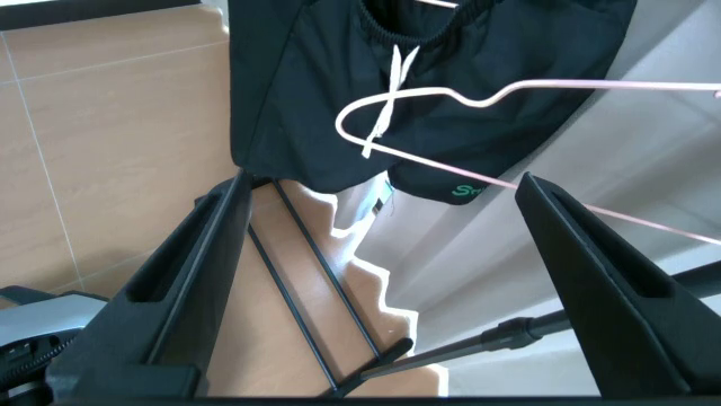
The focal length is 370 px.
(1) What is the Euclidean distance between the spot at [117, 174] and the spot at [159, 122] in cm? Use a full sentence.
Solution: From the spot at [117, 174] to the spot at [159, 122] it is 25 cm.
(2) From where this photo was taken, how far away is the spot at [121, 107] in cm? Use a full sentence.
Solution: The spot at [121, 107] sits 134 cm from the camera.
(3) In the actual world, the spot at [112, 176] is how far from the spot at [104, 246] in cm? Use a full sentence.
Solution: The estimated distance from the spot at [104, 246] to the spot at [112, 176] is 25 cm.
